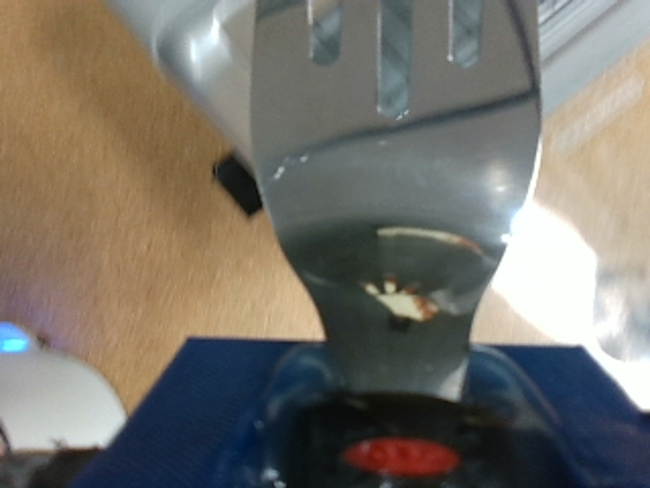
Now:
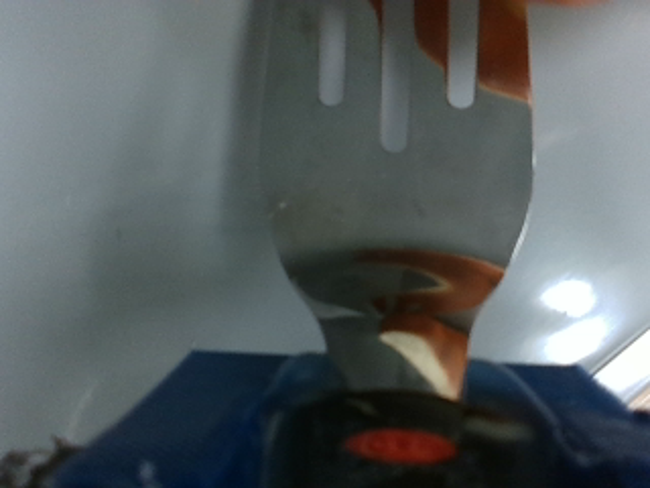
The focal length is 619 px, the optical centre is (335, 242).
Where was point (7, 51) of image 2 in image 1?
out of view
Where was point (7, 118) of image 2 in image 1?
out of view
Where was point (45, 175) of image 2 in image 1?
out of view
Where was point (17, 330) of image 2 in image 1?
out of view
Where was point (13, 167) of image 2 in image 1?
out of view
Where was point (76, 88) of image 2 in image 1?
out of view
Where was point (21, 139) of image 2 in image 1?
out of view
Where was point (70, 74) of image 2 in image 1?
out of view
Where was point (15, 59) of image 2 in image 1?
out of view
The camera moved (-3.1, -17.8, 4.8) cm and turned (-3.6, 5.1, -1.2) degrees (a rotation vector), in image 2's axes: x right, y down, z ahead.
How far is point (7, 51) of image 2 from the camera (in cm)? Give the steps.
Match in image 1: out of view, so can't triangulate
Depth by eye ≈ 14.3 cm
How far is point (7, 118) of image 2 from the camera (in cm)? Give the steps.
Match in image 1: out of view, so can't triangulate
Depth by eye ≈ 14.1 cm
